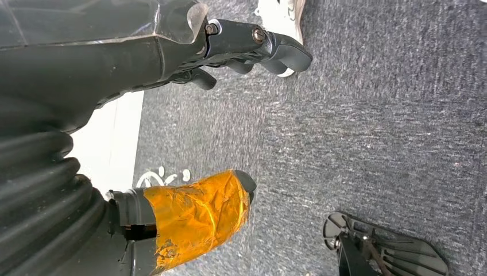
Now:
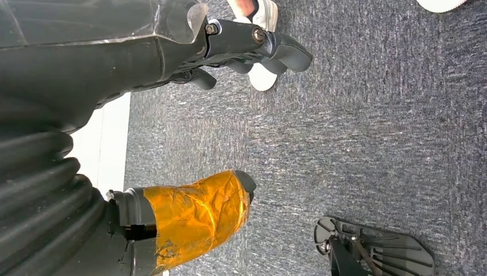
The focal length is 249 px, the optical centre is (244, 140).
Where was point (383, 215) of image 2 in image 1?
[398, 217]
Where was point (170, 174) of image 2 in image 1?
[181, 153]
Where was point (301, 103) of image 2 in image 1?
[323, 93]
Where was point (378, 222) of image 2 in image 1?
[392, 224]
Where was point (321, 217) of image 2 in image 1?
[332, 211]
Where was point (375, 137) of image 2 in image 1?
[399, 136]
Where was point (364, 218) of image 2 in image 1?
[378, 218]
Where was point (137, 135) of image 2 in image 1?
[151, 111]
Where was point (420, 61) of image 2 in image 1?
[462, 57]
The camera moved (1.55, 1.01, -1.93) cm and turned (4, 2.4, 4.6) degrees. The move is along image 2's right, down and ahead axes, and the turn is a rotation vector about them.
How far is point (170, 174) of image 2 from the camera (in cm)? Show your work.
In image 1: (181, 153)
Lens distortion: small
Corrected for the turn = (181, 153) rotated by (-4, -2.4, -4.6) degrees = (171, 176)
Shift in y = 176 - 174 = 2 px, too small to triangulate
Depth by eye ≈ 113.2 cm
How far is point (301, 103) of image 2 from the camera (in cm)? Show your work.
In image 1: (323, 93)
Lens distortion: small
Corrected for the turn = (323, 93) rotated by (-4, -2.4, -4.6) degrees = (308, 106)
Shift in x = 308 - 301 = 7 px, too small to triangulate
Depth by eye ≈ 73.4 cm
